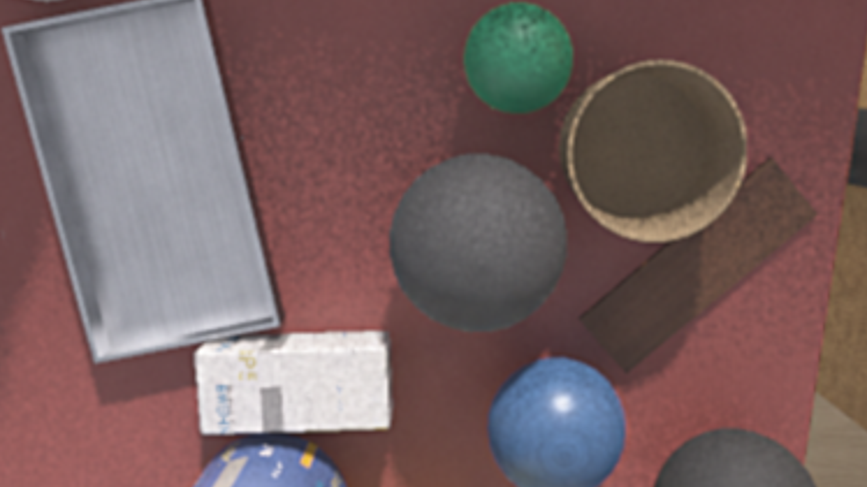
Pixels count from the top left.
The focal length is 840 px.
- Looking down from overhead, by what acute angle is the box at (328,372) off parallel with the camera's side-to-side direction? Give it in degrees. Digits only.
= 2
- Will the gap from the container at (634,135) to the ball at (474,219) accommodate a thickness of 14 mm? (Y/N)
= N.
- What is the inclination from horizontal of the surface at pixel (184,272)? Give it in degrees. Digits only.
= 0
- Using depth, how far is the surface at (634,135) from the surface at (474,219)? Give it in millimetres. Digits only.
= 97
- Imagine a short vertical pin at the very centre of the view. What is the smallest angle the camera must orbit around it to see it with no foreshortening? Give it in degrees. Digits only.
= 81
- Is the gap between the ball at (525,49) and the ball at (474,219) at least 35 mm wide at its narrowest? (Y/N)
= N.
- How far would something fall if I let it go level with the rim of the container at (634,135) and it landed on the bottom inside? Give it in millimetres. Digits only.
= 42
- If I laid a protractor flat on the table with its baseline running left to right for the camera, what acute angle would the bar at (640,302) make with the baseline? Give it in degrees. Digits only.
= 41
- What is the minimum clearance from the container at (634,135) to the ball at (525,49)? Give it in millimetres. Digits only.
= 8
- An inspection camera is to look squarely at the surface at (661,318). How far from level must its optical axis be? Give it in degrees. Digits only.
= 90
